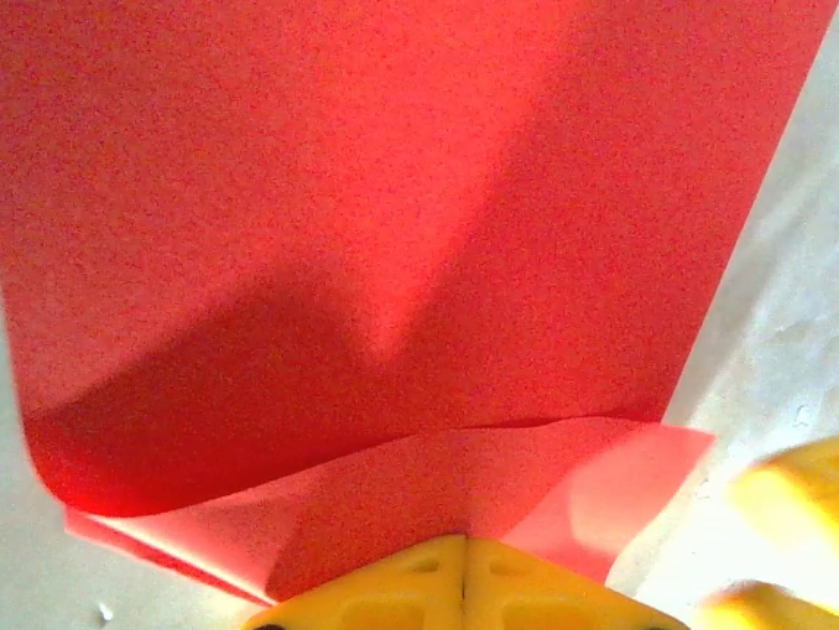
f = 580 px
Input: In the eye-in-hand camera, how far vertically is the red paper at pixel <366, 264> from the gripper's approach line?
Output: About 5.4 centimetres up.
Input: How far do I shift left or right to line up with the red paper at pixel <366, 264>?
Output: From here, 1.1 centimetres left.
